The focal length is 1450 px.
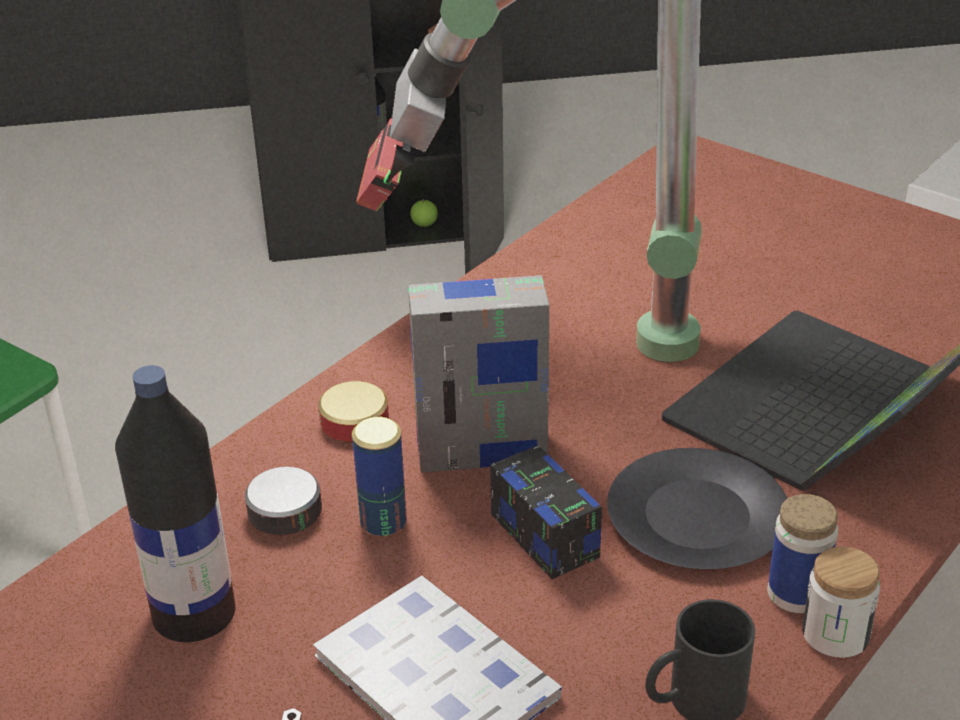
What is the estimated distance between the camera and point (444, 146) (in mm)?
3590

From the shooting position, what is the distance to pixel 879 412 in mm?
1761

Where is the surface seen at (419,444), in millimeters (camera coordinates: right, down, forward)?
(-70, 98, 1678)

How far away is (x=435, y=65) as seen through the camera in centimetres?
169.4

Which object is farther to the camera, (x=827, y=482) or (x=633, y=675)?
(x=827, y=482)

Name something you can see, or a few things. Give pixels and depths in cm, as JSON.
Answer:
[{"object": "mug", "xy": [704, 673], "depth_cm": 135.1}, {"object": "box", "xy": [479, 370], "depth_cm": 162.5}]

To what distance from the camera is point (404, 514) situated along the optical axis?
1615 mm

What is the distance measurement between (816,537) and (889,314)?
60.5 centimetres

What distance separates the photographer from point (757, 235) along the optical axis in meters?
2.127

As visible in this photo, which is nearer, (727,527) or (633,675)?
(633,675)

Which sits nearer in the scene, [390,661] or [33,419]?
[390,661]

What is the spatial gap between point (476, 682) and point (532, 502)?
21.5cm

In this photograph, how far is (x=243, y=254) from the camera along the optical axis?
3.674m

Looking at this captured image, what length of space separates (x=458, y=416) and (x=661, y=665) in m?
0.426

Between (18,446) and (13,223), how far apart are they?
0.972 m

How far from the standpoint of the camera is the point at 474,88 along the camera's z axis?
323.5 cm

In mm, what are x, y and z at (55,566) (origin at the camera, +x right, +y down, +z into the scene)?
(-466, 227, 1588)

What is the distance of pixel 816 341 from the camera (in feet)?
6.183
